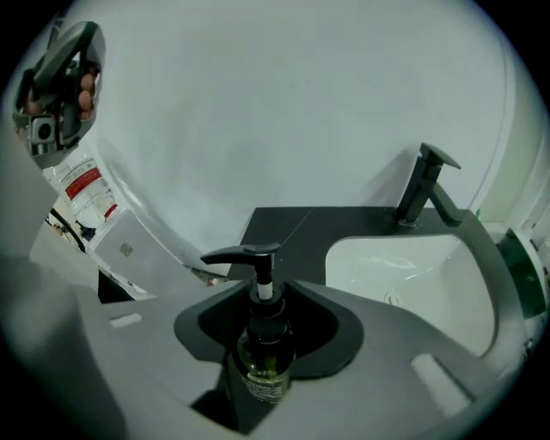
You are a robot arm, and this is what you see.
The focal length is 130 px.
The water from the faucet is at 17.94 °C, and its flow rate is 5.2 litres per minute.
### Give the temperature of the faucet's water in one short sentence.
The faucet's water is at 17.94 °C.

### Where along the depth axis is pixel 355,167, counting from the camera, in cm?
~24.5 cm

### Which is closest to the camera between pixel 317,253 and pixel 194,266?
pixel 317,253

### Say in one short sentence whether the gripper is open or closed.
The gripper is open.

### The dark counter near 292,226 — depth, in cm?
~29.5 cm

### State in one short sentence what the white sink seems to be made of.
The sink seems to be made of glazed ceramic.

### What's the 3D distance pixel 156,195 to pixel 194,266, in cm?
~69.9 cm

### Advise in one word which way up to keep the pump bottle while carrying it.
Upright

